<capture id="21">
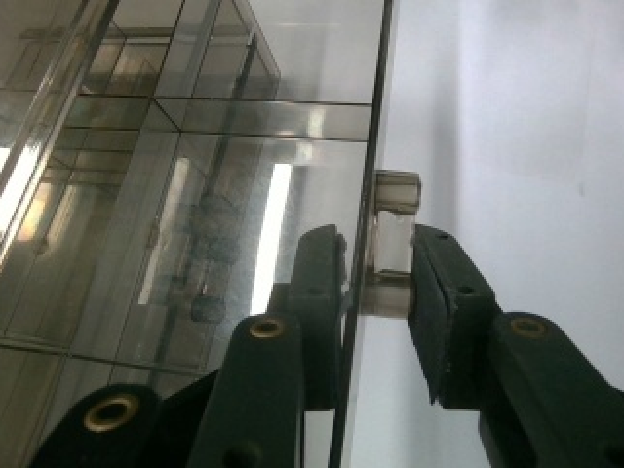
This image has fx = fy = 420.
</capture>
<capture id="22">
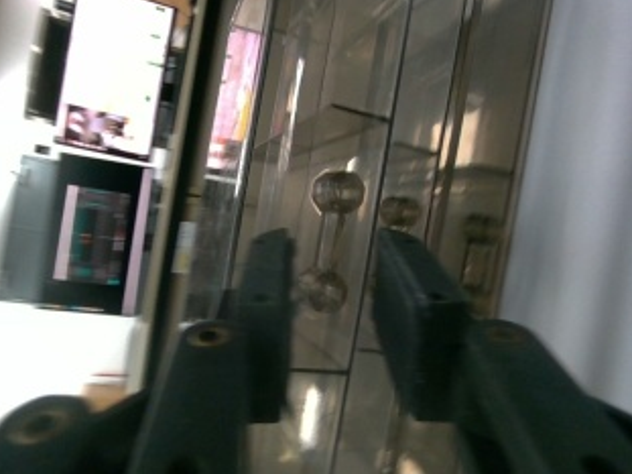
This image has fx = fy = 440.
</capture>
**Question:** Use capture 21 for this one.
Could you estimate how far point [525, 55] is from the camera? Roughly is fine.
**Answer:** 207 millimetres

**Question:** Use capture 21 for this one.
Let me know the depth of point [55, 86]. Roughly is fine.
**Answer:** 111 millimetres

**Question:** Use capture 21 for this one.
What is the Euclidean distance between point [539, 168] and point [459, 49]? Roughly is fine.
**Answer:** 77 millimetres

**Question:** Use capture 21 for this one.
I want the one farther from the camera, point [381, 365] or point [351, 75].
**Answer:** point [351, 75]

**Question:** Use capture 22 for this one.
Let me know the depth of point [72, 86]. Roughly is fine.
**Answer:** 1391 millimetres

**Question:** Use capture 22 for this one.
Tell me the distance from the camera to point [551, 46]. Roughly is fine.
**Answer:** 170 millimetres

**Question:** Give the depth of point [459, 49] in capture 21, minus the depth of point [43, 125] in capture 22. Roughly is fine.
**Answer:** -2834 millimetres

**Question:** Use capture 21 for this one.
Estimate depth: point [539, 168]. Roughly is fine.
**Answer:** 186 millimetres

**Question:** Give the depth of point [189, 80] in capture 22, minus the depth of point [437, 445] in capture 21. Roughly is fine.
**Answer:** 1032 millimetres

